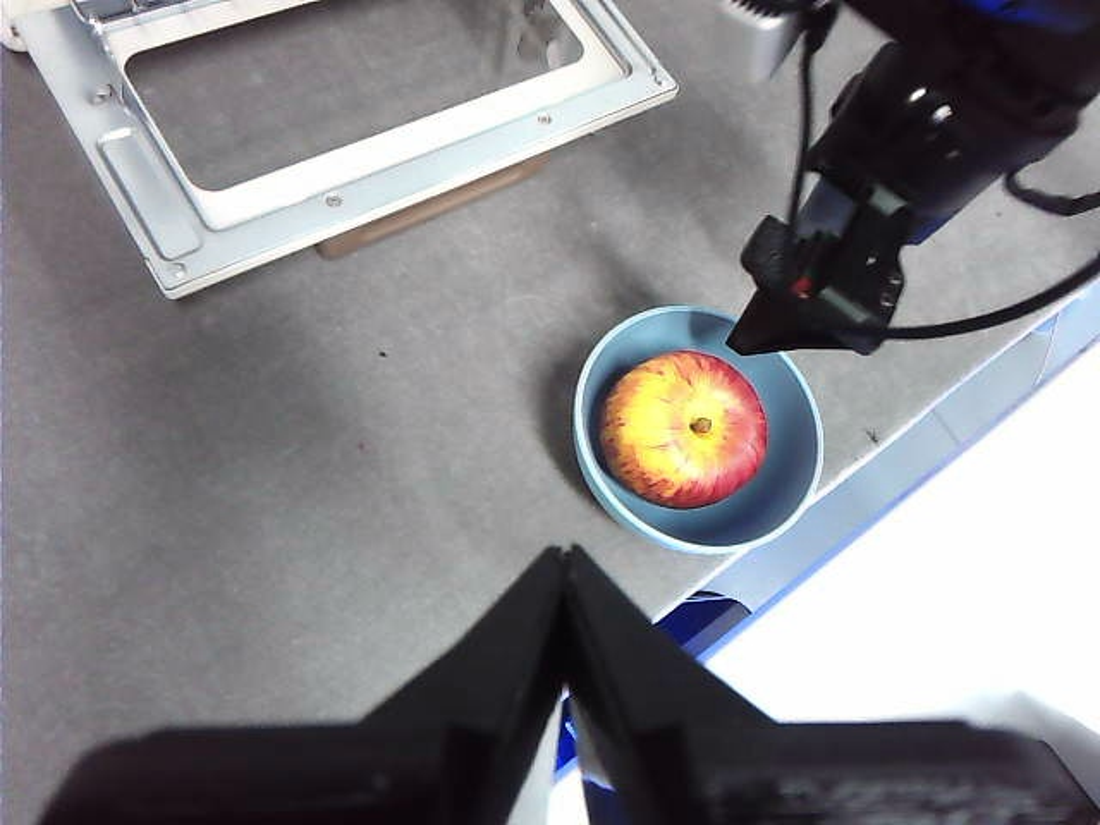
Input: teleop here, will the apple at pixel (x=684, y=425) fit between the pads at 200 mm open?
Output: yes
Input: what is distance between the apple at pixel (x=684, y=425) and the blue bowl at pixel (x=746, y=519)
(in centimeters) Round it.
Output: 6 cm
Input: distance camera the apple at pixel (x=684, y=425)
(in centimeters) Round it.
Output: Somewhere near 35 cm.
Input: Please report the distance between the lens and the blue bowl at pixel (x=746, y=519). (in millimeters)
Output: Looks like 368 mm.
